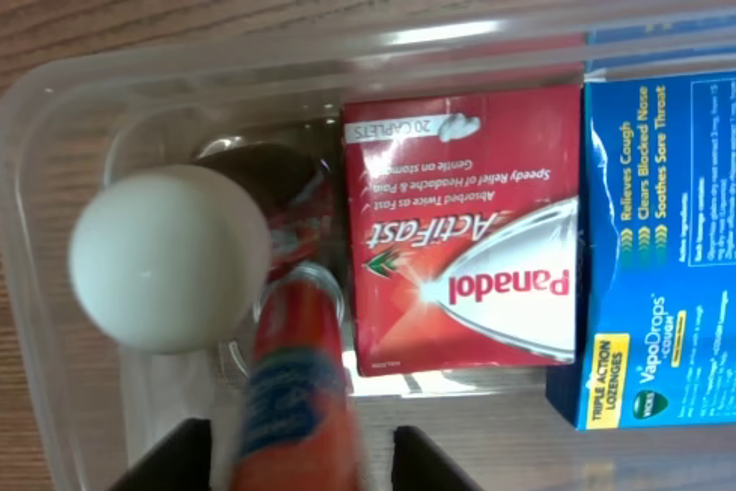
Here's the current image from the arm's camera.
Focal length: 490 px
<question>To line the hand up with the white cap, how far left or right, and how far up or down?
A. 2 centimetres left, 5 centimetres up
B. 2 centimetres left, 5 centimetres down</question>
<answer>A.</answer>
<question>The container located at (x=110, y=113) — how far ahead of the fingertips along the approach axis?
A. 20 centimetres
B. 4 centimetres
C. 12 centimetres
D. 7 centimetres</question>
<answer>C.</answer>
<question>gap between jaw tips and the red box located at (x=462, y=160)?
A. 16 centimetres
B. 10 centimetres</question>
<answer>B.</answer>
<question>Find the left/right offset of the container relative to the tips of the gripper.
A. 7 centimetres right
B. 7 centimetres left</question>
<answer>B.</answer>
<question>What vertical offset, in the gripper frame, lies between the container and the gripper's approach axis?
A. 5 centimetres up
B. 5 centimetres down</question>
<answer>A.</answer>
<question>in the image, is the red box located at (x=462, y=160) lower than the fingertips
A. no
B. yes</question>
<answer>A.</answer>
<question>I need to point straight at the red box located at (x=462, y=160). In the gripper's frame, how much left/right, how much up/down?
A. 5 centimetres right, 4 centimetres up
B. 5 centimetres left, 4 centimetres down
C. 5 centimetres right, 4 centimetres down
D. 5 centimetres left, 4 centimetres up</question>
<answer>A.</answer>
